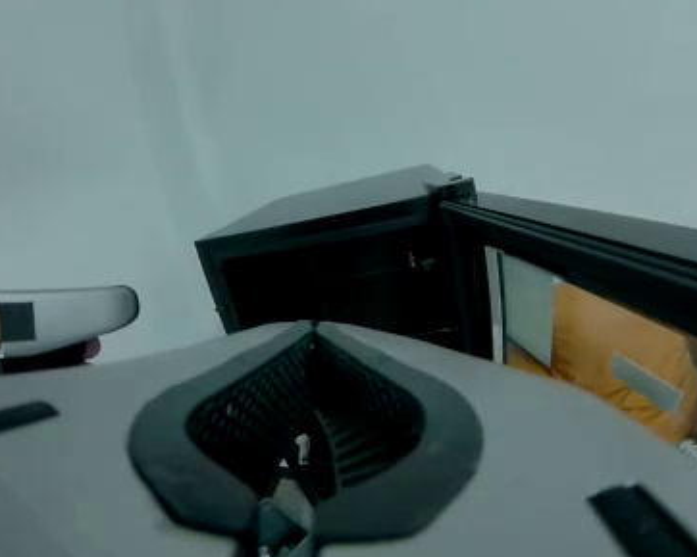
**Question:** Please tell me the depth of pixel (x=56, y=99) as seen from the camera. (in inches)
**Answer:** Looks like 14.5 in.

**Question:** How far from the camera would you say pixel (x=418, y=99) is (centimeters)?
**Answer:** The camera is 53.1 cm from pixel (x=418, y=99).

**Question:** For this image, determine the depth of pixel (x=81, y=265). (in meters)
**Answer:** Pixel (x=81, y=265) sits about 0.488 m away.

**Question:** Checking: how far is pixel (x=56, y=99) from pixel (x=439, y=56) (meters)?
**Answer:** About 0.866 m, straight-line.

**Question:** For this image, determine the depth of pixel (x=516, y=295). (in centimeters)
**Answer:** That's 25.2 cm.

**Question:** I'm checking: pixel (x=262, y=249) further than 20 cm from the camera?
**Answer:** Yes

